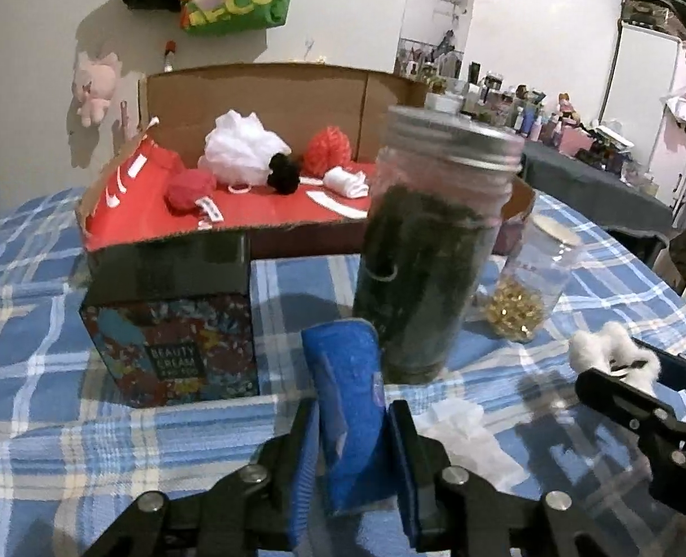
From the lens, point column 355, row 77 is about 40.7cm away.
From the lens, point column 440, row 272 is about 13.3cm away.
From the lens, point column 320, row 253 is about 23.7cm away.
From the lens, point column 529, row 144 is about 101.6cm away.
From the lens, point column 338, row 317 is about 20.7cm away.
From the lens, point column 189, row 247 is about 13.4cm away.
